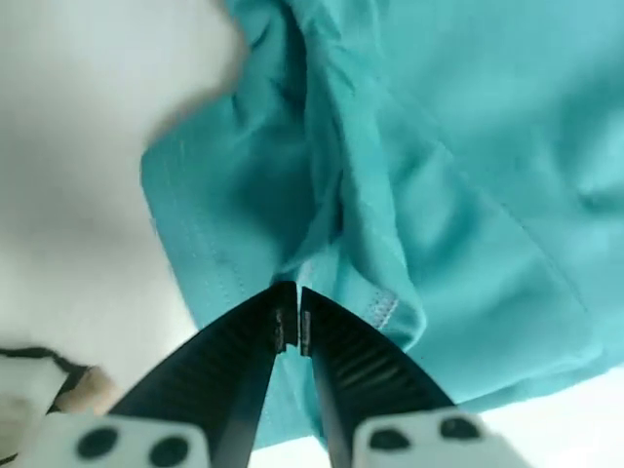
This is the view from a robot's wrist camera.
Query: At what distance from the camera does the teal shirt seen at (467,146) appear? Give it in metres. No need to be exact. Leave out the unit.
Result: 0.12
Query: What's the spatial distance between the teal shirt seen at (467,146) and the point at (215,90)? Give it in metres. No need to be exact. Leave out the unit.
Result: 0.07
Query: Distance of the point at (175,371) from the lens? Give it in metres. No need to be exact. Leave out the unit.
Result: 0.09
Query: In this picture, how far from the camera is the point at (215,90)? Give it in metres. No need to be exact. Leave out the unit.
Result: 0.12
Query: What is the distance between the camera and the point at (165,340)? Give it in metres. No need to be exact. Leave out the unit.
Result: 0.15
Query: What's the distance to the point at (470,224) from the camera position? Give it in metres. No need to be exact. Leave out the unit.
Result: 0.13
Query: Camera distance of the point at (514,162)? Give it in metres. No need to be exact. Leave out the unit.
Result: 0.13
